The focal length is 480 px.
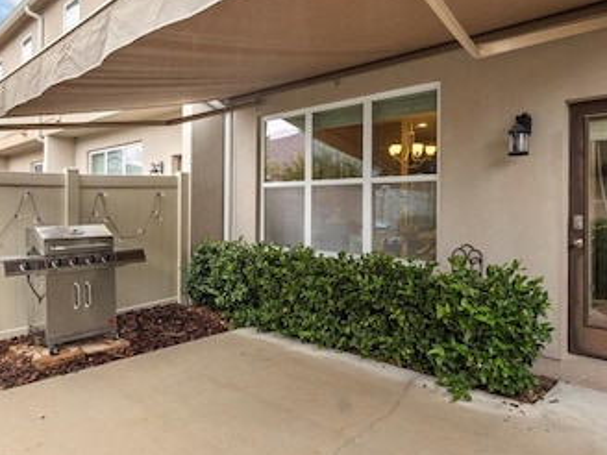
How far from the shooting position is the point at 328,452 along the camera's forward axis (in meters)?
3.13

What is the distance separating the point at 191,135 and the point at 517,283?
5389 millimetres

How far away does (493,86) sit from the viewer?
14.7 feet

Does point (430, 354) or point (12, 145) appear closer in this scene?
point (430, 354)

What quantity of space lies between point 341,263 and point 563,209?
2.17 meters

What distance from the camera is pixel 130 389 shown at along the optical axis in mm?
4195

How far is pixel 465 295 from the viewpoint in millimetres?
4001

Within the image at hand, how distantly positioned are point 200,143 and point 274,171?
4.90 feet

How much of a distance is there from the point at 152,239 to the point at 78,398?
321 centimetres

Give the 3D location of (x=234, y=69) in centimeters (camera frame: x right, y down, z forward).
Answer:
(-71, -164, 485)

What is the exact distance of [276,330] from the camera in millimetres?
5804

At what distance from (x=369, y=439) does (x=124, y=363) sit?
2713 mm

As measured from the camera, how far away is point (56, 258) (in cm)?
489

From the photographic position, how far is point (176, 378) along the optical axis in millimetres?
4447

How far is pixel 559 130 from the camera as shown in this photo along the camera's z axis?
4113 millimetres

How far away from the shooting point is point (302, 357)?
16.4 feet

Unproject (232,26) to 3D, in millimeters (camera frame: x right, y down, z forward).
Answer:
(-511, -1449, 3374)

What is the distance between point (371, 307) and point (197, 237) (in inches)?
141

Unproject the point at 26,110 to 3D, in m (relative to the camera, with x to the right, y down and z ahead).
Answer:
(-3.07, -1.32, 5.30)

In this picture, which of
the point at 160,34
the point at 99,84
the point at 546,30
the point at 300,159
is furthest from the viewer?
the point at 300,159

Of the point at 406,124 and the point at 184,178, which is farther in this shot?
the point at 184,178

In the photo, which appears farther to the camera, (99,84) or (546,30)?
(99,84)

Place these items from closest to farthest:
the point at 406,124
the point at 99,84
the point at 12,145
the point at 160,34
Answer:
the point at 160,34
the point at 99,84
the point at 406,124
the point at 12,145
